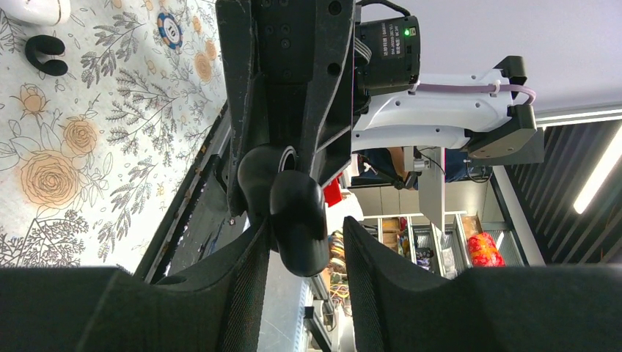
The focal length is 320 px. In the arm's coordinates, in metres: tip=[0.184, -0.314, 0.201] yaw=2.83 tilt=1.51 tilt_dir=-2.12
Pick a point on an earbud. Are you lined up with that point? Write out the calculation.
Earbud: at (44, 44)
Spot straight below the gripper: (9, 244)
Offset right in the picture ≈ -0.037 m (measured parallel to the ground, though from here the point appears right of the landing spot)
Offset up in the picture ≈ 0.129 m
Picture right, in the arm's axes = (cos(yaw), sin(yaw)) = (cos(2.83), sin(2.83)) = (-0.952, 0.307)
Picture up, in the arm's axes = (-sin(yaw), cos(yaw)) = (-0.307, -0.952)
Move = offset right × picture right + offset up × picture up = -0.037 × (-0.952, 0.307) + 0.129 × (-0.307, -0.952) = (-0.004, -0.134) m
Target = tip + move = (0.184, -0.314) + (-0.004, -0.134) = (0.180, -0.448) m
Length of the move = √((-0.004)² + (-0.134)²) = 0.134 m
Lined up (within 0.02 m)? 0.134 ≥ 0.02, so no
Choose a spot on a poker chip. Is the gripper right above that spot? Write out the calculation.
Poker chip: at (172, 34)
Spot straight below the gripper: (9, 244)
Offset right in the picture ≈ 0.067 m
Offset up in the picture ≈ 0.263 m
Picture right, in the arm's axes = (cos(yaw), sin(yaw)) = (cos(2.83), sin(2.83)) = (-0.952, 0.307)
Picture up, in the arm's axes = (-sin(yaw), cos(yaw)) = (-0.307, -0.952)
Move = offset right × picture right + offset up × picture up = 0.067 × (-0.952, 0.307) + 0.263 × (-0.307, -0.952) = (-0.145, -0.230) m
Target = tip + move = (0.184, -0.314) + (-0.145, -0.230) = (0.039, -0.544) m
Length of the move = √((-0.145)² + (-0.230)²) = 0.272 m
Lined up (within 0.02 m)? 0.272 ≥ 0.02, so no
